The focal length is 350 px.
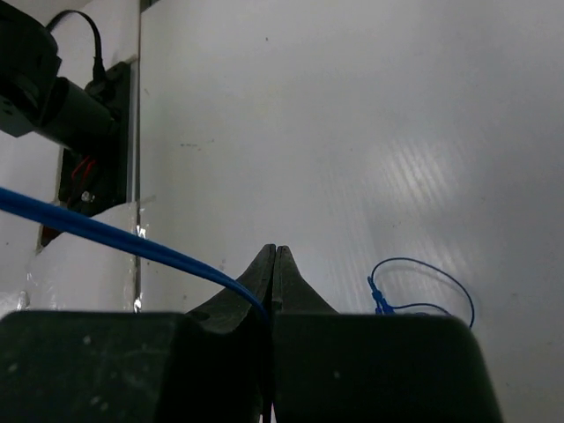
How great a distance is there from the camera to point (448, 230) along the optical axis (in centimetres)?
19.9

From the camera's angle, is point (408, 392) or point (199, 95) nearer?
point (408, 392)

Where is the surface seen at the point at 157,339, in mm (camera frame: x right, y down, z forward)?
(-12, 12, 32)

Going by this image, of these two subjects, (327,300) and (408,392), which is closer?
(408,392)

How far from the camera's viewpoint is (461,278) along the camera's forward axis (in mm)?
187

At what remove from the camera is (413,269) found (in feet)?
0.655

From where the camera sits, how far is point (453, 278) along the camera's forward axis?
0.619 feet

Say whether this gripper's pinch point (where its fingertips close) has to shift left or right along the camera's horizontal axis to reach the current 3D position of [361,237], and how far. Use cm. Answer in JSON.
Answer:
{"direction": "right", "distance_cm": 5.2}

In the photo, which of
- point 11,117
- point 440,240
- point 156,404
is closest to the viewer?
point 156,404

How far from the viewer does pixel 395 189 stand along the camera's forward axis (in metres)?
0.222

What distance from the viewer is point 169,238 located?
29.4 cm

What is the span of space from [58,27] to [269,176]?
547mm

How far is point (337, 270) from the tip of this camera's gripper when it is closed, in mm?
81

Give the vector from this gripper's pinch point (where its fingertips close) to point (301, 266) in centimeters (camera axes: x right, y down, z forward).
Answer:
(1.4, 1.9, 8.2)

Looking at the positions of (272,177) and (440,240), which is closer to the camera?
(440,240)

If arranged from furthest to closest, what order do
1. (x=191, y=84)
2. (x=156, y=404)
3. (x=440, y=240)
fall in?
(x=191, y=84) → (x=440, y=240) → (x=156, y=404)

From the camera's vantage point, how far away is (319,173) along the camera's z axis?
0.251 metres

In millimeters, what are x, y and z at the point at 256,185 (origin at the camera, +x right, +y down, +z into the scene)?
(-26, -18, 272)

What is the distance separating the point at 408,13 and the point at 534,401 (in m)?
0.264

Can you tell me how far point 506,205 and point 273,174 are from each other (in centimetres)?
15.6

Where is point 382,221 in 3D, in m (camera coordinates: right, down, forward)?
(0.059, 0.008, 0.218)

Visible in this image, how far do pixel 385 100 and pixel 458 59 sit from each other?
0.178 ft

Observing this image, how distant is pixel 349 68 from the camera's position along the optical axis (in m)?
0.272

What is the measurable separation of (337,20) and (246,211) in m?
0.183

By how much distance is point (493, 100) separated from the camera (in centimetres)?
21.3

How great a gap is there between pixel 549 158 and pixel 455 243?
0.069 meters

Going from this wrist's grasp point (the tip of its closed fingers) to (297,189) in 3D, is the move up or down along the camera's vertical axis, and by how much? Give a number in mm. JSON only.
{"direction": "up", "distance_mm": 34}
